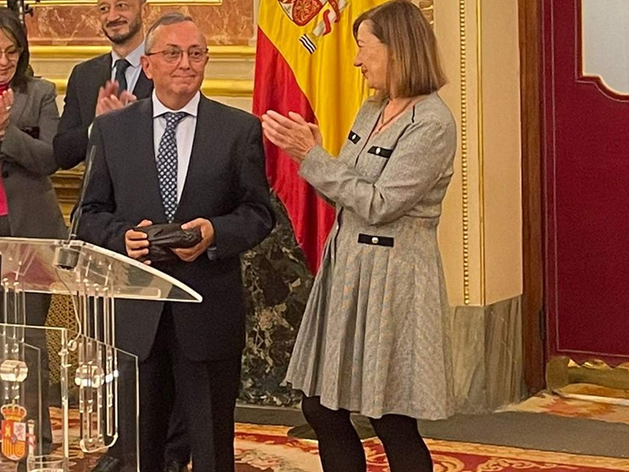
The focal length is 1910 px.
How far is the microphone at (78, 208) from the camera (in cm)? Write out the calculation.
Opposite edges: (93, 156), (62, 266)
Physical span parallel to the image plane ≈ 25.7 cm
Span in the image = sqrt((93 - 62)^2 + (266 - 156)^2) = 114 px
Distance = focal length * physical span / span in the image = 1910 * 25.7 / 114 = 430.6 cm
